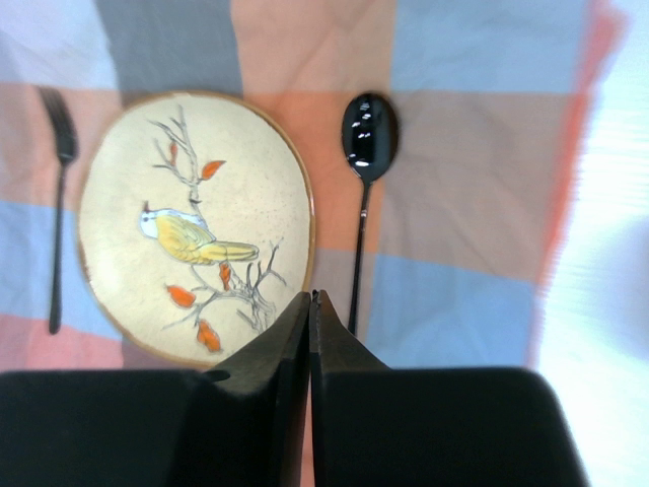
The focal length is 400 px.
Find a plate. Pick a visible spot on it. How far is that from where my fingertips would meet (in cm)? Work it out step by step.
Where the fingertips would meet: at (312, 298), depth ≈ 14.9 cm
Plate: at (197, 228), depth ≈ 30.3 cm
Forward = object depth - fingertip depth = 30.3 - 14.9 = 15.4 cm
Right of the fingertips ≈ -9.3 cm
Down from the fingertips ≈ -3.3 cm
Distance = √(forward² + right² + down²) = √(15.4² + (-9.3)² + (-3.3)²) = 18.3 cm
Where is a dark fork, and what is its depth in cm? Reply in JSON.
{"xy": [53, 100], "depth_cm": 32.0}
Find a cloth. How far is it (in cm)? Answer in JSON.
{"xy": [488, 80], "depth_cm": 22.9}
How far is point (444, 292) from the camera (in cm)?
25.3
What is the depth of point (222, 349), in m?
0.30
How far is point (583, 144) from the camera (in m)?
0.23
